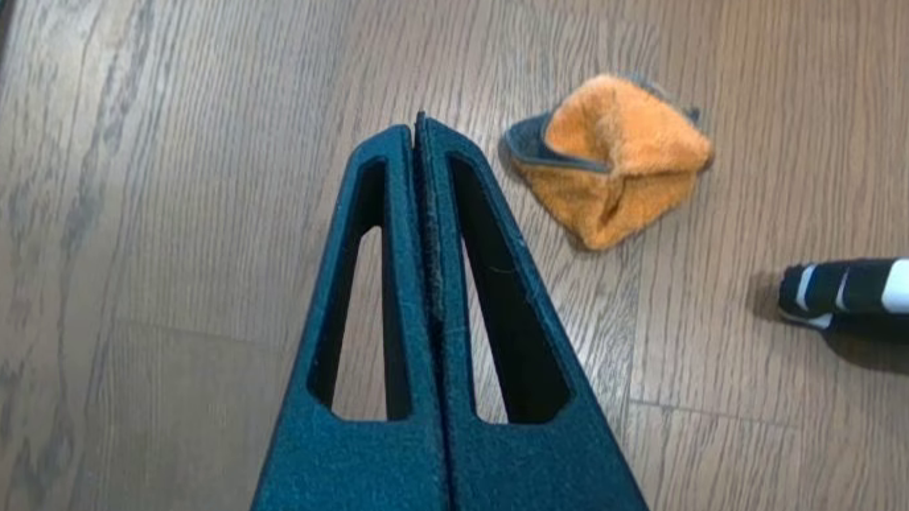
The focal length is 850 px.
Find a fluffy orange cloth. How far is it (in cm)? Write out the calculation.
Pixel: (609, 153)
Endpoints: (542, 201), (677, 109)
Size in pixels = sqrt((677 - 542)^2 + (201 - 109)^2) = 163 px
Physical size: about 11.5 cm
Distance from the camera = focal length * physical size / size in pixels = 850 * 11.5 / 163 = 60.0 cm
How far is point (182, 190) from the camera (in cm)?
64.9
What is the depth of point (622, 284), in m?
0.63
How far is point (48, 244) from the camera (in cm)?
64.0
